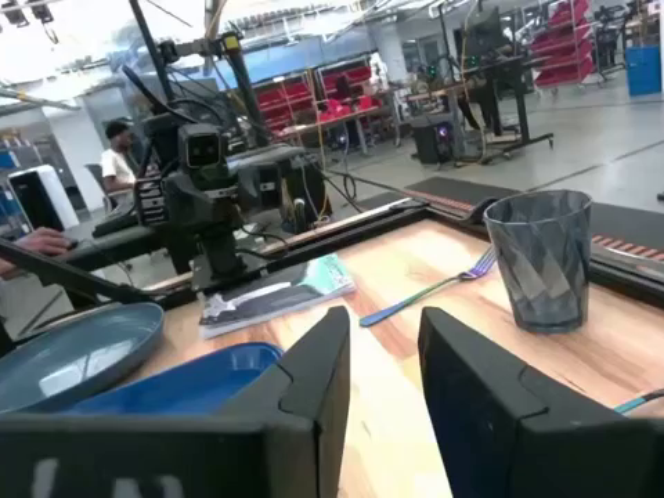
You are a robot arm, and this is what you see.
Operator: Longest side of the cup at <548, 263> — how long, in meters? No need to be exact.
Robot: Around 0.13 meters, longest side.
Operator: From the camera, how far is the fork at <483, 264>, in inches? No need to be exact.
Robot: 23 inches or so.
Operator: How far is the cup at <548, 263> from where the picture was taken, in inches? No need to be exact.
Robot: 15 inches.
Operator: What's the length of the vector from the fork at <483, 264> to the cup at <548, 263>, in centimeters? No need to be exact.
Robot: Around 20 centimeters, point to point.
